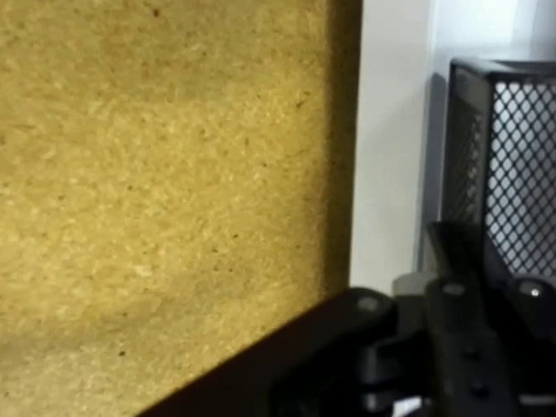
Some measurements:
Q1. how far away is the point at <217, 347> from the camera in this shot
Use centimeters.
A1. It's roughly 23.1 cm from the lens.

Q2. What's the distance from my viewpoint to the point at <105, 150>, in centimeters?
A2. It's roughly 18.7 cm from the lens.

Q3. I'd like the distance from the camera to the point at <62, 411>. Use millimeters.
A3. Looks like 200 mm.

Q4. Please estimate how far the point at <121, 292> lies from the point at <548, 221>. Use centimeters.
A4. roughly 14.6 cm

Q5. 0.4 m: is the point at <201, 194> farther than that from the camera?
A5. no

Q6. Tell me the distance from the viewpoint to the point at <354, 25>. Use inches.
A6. It's roughly 9.2 in from the lens.

